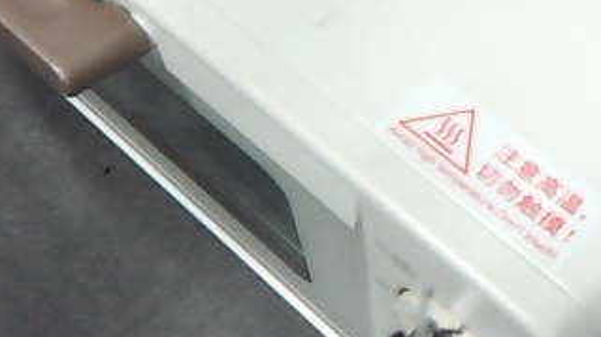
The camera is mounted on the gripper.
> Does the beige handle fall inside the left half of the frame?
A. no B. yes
B. yes
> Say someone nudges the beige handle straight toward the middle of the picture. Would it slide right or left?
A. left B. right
B. right
